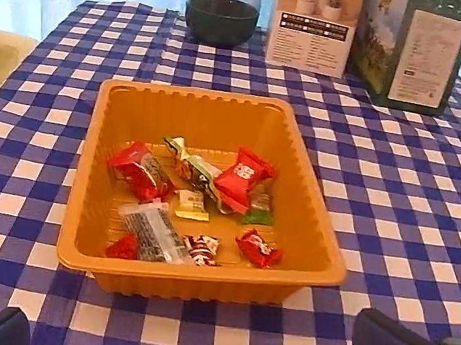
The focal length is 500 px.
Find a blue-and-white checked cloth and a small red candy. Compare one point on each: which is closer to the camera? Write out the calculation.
Blue-and-white checked cloth: at (453, 234), depth: about 51.3 cm
Small red candy: at (265, 252), depth: about 43.3 cm
Depths: 43.3 < 51.3
Answer: small red candy
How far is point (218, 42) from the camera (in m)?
0.806
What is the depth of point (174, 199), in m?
0.494
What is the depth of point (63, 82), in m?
0.644
